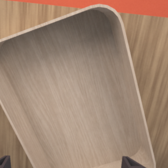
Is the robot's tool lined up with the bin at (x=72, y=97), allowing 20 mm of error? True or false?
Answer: true
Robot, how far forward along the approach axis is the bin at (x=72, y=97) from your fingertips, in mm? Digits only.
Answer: 138
